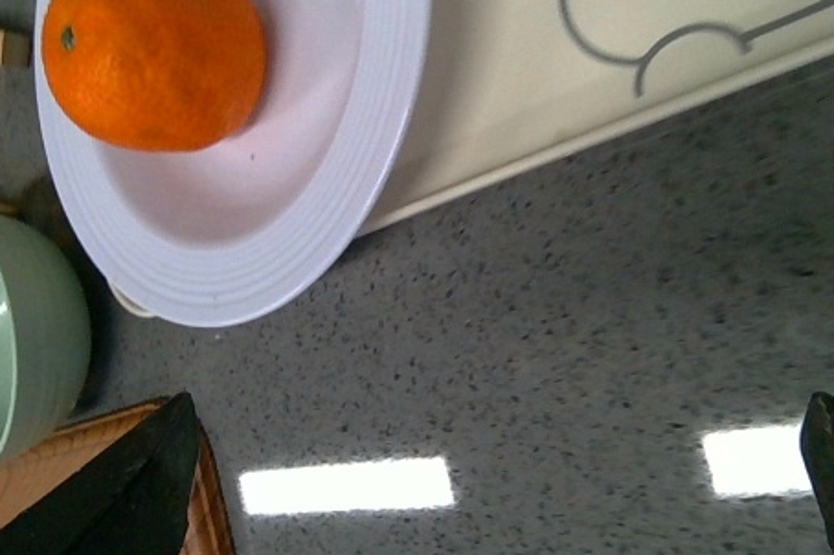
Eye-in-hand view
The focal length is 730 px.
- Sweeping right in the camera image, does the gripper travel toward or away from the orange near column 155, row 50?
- Away from.
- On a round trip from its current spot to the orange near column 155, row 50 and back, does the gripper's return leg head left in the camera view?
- No.
